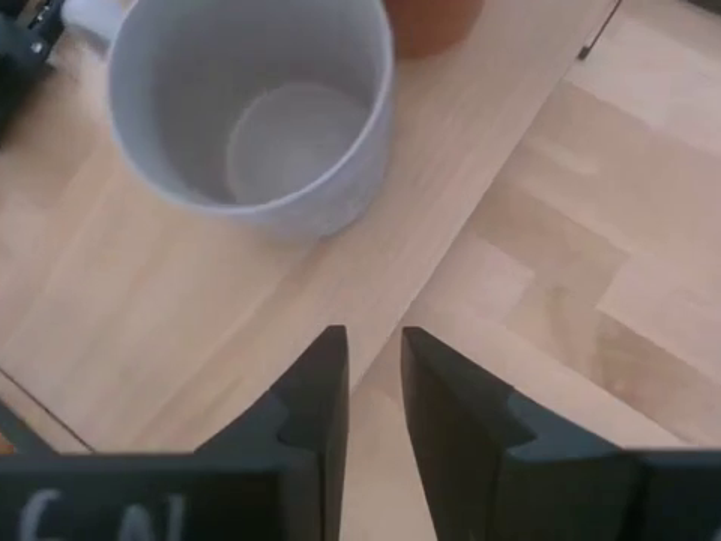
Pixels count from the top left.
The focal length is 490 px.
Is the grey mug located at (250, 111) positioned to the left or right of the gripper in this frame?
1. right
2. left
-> 2. left
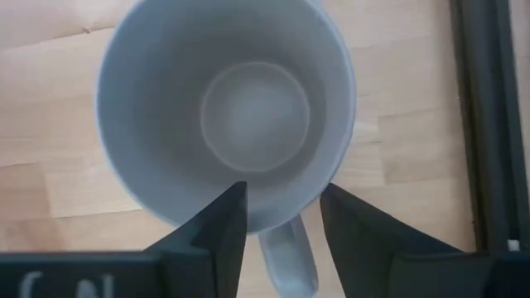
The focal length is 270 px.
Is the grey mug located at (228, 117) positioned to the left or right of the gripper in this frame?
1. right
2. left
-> 2. left
